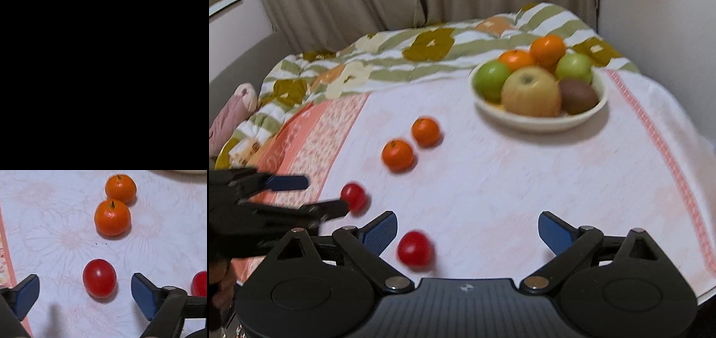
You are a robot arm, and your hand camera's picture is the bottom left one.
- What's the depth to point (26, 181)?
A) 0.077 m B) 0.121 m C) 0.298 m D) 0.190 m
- C)
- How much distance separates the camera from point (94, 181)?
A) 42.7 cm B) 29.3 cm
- B)
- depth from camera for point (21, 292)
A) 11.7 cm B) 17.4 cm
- A)
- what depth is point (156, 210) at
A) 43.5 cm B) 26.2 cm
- B)
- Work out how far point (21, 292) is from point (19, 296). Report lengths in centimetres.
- 0.4 cm.
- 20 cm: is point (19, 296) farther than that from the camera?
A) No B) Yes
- A)
